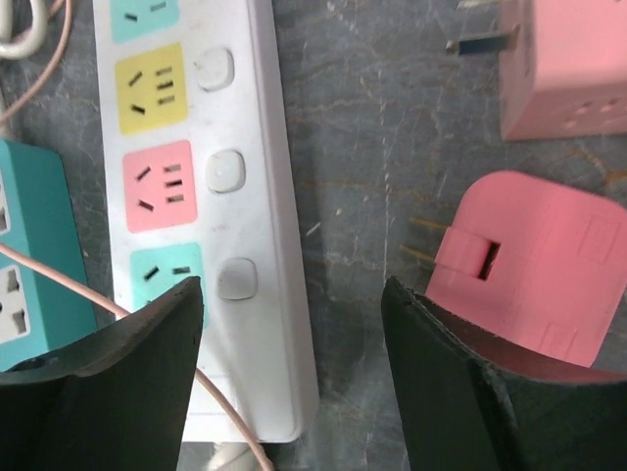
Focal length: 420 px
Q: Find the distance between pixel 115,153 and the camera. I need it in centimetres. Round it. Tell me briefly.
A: Pixel 115,153 has a depth from the camera of 18 cm.
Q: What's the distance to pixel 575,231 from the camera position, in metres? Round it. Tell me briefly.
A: Pixel 575,231 sits 0.14 m from the camera.
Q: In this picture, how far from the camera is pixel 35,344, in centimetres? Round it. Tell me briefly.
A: From where the picture was taken, pixel 35,344 is about 18 cm away.
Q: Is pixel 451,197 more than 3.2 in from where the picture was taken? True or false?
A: true
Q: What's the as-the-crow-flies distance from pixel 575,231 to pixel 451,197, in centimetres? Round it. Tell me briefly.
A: The 3D distance between pixel 575,231 and pixel 451,197 comes to 4 cm.
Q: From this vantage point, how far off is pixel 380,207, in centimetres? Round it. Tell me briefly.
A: The camera sees pixel 380,207 at a depth of 18 cm.
